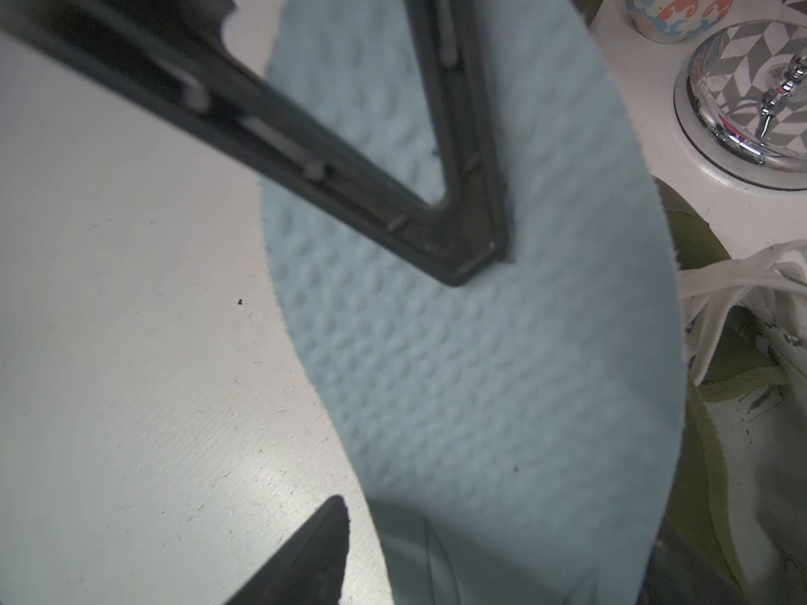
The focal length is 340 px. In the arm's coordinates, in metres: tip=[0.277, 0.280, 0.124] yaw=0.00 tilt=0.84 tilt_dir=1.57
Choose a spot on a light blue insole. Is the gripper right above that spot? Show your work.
Light blue insole: pixel (472, 366)
Going straight down, the gripper lands at: (453, 478)
Error right in the picture ≈ 0.000 m
Error up in the picture ≈ 0.027 m
Picture right, in the arm's axes = (cos(yaw), sin(yaw)) = (cos(0.00), sin(0.00)) = (1.000, 0.000)
Picture up, in the arm's axes = (-sin(yaw), cos(yaw)) = (0.000, 1.000)
Move = error right × picture right + error up × picture up = 0.000 × (1.000, 0.000) + 0.027 × (0.000, 1.000) = (0.000, 0.027) m
Target = tip + move = (0.277, 0.280) + (0.000, 0.027) = (0.277, 0.307) m
Distance to move = √(0.000² + 0.027²) = 0.027 m
Lined up (within 0.02 m)? 0.027 ≥ 0.02, so no
